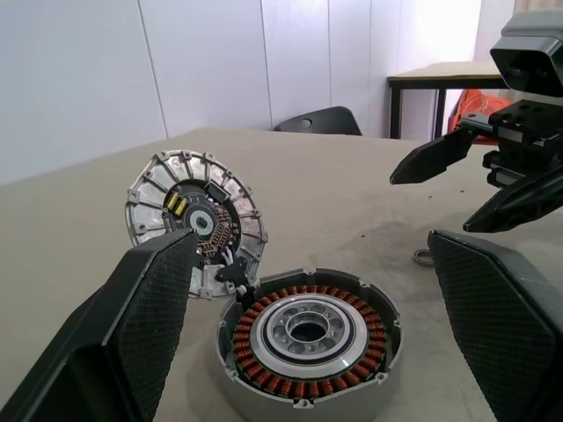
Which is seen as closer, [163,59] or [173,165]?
[173,165]

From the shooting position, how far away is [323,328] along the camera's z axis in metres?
0.175

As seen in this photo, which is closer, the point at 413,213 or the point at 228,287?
the point at 228,287

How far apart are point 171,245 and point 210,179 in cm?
12.1

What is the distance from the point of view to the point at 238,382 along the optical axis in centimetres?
14.4

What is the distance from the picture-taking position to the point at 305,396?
0.468 feet

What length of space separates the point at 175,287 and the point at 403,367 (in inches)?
5.32

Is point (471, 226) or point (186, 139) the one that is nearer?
point (471, 226)

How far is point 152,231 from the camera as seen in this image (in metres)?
0.172

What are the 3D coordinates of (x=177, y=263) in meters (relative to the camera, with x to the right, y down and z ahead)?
(-0.026, 0.012, 0.088)

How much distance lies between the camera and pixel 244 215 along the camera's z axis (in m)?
0.214

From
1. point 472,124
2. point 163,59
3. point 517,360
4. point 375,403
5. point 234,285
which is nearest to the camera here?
point 517,360

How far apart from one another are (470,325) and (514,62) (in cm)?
20.9

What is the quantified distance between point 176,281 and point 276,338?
0.095 metres

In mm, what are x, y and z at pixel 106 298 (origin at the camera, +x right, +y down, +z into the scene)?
(-33, 16, 65)

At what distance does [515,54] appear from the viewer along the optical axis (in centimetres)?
20.7

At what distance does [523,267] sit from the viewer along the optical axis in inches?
2.78

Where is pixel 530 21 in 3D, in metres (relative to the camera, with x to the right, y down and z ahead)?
(0.146, -0.115, 0.199)

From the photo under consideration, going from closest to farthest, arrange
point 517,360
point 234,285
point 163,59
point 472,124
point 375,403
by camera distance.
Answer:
point 517,360, point 375,403, point 234,285, point 472,124, point 163,59

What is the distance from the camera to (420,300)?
0.216m

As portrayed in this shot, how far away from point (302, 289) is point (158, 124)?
681mm

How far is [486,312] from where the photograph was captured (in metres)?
0.075

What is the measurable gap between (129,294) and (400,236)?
0.264 m
